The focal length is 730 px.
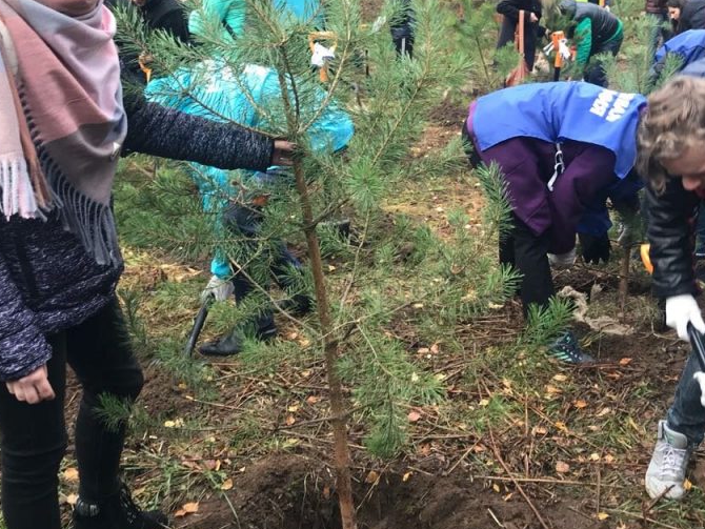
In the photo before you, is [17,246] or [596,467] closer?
[17,246]

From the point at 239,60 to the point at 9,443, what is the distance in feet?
3.11

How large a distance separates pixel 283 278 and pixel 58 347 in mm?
613

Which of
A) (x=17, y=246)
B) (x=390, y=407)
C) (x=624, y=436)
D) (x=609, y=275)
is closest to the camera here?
(x=17, y=246)

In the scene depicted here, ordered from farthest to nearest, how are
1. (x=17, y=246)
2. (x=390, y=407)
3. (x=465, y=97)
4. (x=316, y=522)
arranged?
(x=465, y=97)
(x=316, y=522)
(x=390, y=407)
(x=17, y=246)

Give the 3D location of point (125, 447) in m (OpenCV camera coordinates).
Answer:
(-0.81, 0.65, 2.68)

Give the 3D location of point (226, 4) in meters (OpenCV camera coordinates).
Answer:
(-0.27, -0.57, 1.58)

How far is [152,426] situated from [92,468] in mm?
240

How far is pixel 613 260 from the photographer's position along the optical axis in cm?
416

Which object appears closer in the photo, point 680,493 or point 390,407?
point 390,407

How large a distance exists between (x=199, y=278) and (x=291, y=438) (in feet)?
2.92

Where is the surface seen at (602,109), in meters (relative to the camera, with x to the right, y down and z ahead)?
(0.95, -0.59, 2.73)

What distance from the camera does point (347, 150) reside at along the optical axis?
1.80 meters

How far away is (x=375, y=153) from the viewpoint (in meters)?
1.73

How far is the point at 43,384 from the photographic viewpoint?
4.74 ft

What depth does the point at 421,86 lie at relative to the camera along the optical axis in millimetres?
1708

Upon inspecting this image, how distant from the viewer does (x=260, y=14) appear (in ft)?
4.93

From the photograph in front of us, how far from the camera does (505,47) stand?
5788 mm

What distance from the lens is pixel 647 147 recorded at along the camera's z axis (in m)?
1.78

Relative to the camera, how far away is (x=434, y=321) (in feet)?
6.67

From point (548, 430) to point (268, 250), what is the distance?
1448mm

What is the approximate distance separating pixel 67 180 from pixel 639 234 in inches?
96.3

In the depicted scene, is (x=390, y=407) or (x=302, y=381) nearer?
(x=390, y=407)
